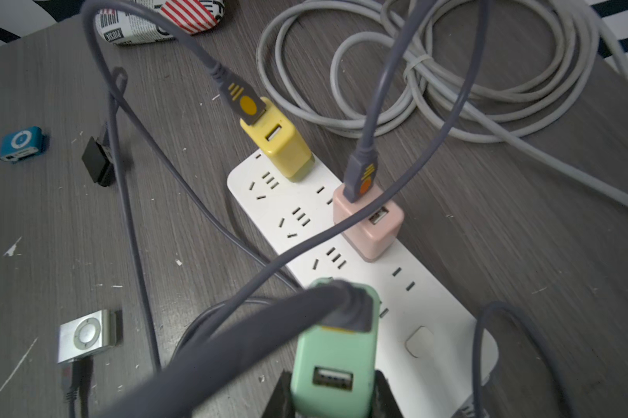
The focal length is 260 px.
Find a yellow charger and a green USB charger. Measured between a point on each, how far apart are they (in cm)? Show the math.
Yellow charger: pixel (273, 131), depth ≈ 17.2 cm
Green USB charger: pixel (335, 358), depth ≈ 7.8 cm
Difference across the image ≈ 10.6 cm
Depth difference = 17.2 - 7.8 = 9.4 cm
Straight-line distance = √(difference across the image² + depth difference²) = √(10.6² + 9.4²) = 14.2 cm
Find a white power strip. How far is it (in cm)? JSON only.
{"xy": [425, 325], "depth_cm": 16.8}
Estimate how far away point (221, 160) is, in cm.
26.1
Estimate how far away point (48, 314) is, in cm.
23.0
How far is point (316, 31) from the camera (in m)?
0.305
